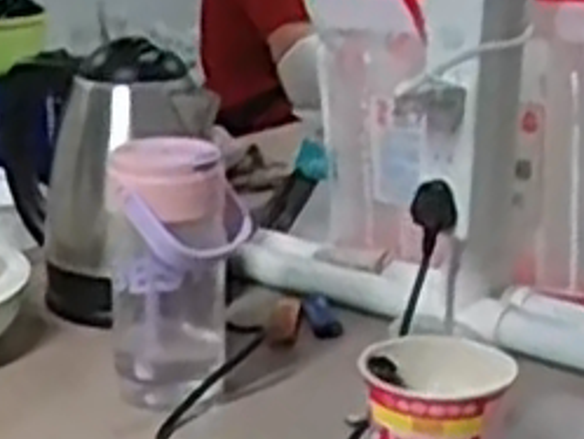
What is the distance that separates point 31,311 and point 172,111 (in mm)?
200

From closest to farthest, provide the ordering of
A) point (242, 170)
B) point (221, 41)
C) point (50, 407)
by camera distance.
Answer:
point (50, 407) → point (242, 170) → point (221, 41)

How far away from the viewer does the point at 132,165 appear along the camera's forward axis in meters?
0.892

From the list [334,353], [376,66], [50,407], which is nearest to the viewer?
[50,407]

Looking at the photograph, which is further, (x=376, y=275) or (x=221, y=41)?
(x=221, y=41)

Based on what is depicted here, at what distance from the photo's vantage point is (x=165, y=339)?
3.121 ft

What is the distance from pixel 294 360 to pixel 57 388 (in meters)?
0.199

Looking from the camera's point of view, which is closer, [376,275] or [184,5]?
[376,275]

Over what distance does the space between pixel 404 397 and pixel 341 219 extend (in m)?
0.390

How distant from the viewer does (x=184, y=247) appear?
2.885ft

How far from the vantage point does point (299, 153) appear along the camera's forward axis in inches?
53.22

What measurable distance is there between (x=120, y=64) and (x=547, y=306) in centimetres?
38.5

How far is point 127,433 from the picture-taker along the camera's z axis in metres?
0.882

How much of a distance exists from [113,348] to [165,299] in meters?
0.054

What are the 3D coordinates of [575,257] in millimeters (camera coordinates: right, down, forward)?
(215, 29, 1045)

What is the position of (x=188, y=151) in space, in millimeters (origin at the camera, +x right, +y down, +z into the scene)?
(-70, -46, 904)

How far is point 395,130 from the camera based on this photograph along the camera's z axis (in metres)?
1.075

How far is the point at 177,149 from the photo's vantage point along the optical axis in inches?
35.70

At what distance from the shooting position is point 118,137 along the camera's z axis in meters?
1.083

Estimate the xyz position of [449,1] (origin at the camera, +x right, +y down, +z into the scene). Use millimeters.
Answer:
(112, -157, 985)

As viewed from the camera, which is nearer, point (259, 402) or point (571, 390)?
point (571, 390)

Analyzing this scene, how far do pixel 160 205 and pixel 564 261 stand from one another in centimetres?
33.6

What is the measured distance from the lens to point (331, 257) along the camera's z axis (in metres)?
1.125
